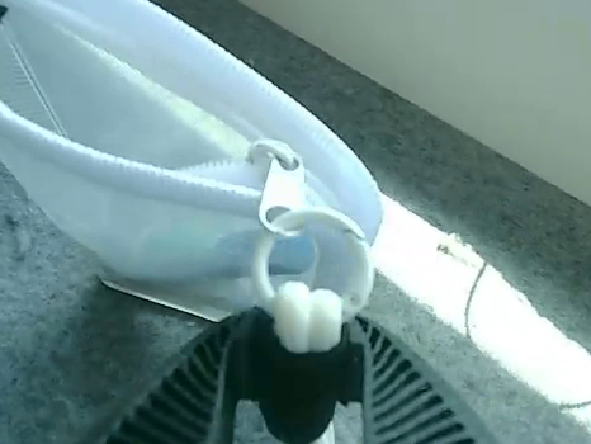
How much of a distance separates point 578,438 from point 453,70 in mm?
293

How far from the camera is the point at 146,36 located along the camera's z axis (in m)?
0.153

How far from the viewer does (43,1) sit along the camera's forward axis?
15.9cm

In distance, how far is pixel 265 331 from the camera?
11.2cm

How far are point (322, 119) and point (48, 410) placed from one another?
0.288 metres

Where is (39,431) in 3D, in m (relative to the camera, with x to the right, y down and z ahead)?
(-0.112, 0.093, 0.261)

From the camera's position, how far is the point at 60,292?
31.1 cm

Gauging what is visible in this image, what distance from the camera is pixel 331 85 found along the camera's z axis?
498 mm

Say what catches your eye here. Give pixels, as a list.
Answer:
- white ring (351,236)

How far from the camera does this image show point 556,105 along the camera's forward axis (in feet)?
1.393

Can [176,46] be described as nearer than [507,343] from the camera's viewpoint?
Yes

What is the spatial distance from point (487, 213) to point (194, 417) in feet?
1.189

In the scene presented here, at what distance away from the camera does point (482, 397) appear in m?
0.308

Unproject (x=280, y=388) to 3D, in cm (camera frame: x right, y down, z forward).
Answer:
(-0.3, 3.1, 10.8)

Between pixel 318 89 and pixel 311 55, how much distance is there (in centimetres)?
5.5

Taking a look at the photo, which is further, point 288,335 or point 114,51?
point 114,51

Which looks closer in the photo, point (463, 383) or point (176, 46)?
point (176, 46)

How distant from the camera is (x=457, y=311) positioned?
0.347 metres
